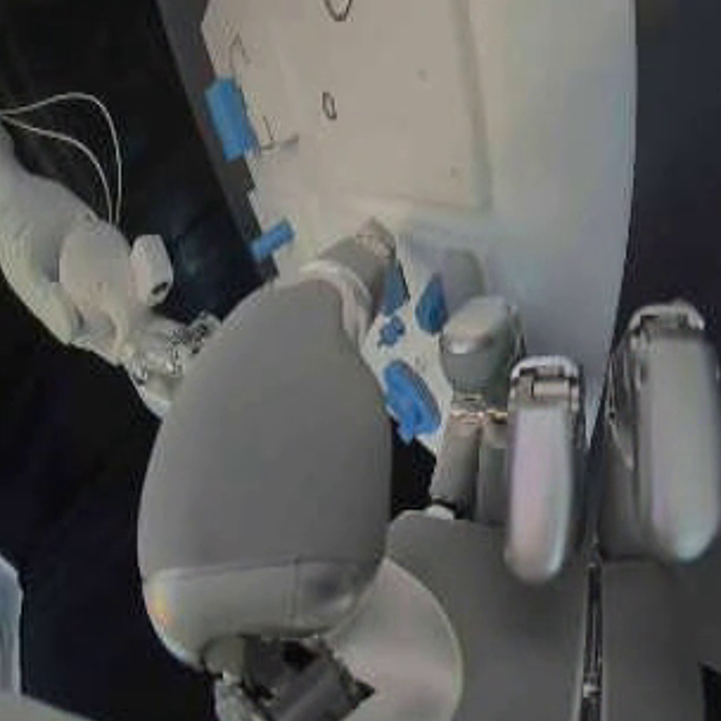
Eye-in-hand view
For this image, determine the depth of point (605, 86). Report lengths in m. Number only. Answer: 0.052
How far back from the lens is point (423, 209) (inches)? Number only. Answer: 5.2
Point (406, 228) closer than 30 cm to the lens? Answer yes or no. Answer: Yes
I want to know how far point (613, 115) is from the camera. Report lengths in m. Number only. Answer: 0.055
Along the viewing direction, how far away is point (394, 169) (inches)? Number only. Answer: 5.1
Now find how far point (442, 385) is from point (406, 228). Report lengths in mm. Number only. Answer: 97
